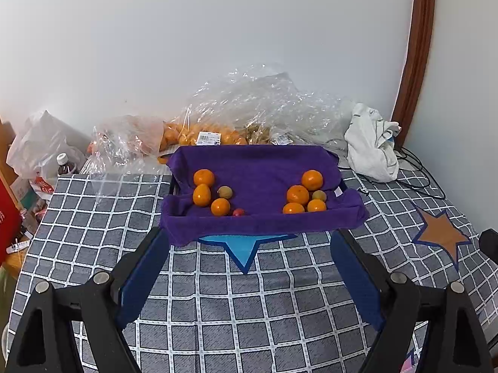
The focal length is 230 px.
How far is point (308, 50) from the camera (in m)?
0.558
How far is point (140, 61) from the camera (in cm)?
50.8
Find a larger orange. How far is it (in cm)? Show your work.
Position in the image: (298, 194)
Opposite edges: (287, 191), (309, 197)
Size in the image = √((309 - 287)² + (197 - 191)²) = 23 px
Physical size ≈ 4.1 cm
Depth = focal length × physical size / size in the image = 230 × 4.1 / 23 = 41.0 cm
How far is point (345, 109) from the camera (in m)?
0.615
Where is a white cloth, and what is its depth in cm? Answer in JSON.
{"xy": [371, 156], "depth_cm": 47.0}
